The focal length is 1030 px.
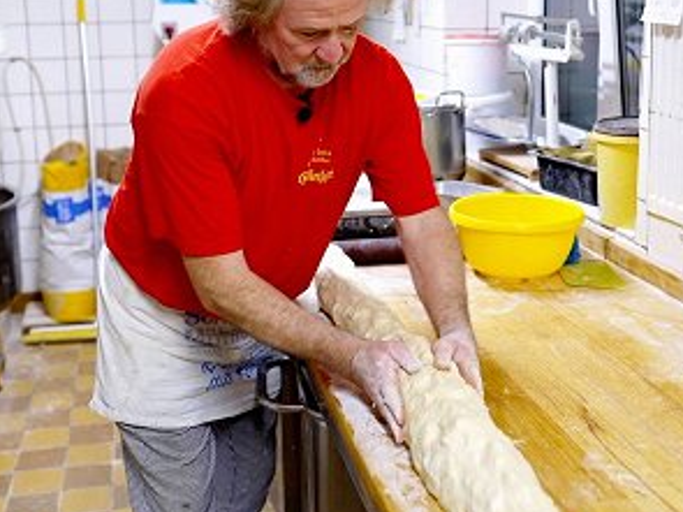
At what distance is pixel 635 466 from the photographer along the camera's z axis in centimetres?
119

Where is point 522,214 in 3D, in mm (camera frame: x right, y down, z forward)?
(351, -82, 1994)

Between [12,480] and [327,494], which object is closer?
[327,494]

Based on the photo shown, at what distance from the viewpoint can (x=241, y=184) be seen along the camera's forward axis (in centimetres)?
148

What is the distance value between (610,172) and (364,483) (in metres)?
0.93

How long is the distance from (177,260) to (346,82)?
385 mm

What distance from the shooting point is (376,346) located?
4.59ft

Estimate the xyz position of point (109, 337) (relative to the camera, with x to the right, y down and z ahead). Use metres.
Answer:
(-0.38, 0.13, 1.73)

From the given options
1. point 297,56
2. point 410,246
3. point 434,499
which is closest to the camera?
point 434,499

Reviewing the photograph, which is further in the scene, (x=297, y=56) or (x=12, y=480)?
(x=12, y=480)

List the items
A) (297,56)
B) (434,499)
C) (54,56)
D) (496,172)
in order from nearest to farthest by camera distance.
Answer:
(434,499) < (297,56) < (496,172) < (54,56)

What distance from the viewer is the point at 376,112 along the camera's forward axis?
62.2 inches

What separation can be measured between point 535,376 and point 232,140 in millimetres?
538

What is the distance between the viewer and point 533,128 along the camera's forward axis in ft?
8.86

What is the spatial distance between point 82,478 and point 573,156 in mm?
1574

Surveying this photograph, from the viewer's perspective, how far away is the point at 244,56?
1461mm

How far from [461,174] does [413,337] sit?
4.12 feet

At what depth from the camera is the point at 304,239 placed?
160 cm

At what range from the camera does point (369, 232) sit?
233cm

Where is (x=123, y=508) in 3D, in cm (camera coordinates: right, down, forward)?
(-55, 64, 267)

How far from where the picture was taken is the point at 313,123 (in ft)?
4.92

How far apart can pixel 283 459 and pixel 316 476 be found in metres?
0.06
